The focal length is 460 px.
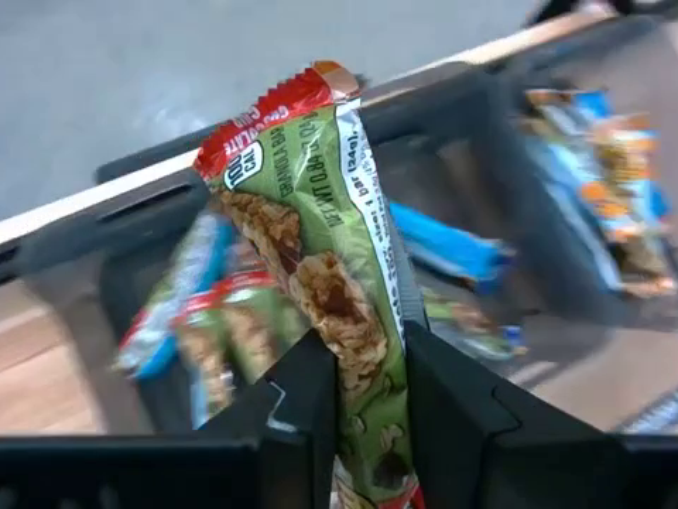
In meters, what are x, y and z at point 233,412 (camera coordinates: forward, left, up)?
(0.063, 0.015, -0.022)

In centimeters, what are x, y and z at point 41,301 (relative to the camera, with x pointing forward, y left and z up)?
(29.0, 19.4, -3.1)

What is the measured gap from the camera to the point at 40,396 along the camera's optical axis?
28.1 centimetres

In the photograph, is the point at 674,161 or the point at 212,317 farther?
the point at 674,161

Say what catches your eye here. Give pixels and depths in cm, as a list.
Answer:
- green-wrapped granola bar (322,255): 8.6 cm

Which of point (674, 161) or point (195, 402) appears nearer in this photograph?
point (195, 402)

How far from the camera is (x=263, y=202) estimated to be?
90 millimetres

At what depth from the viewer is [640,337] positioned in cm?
35.8

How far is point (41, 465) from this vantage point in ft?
0.112

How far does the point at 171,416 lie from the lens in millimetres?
287

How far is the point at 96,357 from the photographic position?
290 mm

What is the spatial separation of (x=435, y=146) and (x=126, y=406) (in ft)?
0.949

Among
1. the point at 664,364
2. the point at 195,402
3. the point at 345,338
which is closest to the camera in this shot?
the point at 345,338

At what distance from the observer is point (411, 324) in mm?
99

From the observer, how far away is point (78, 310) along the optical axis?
29.3 centimetres

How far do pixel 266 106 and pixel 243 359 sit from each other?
20.4 centimetres

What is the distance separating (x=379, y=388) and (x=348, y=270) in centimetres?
2.3

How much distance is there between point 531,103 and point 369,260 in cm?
32.2
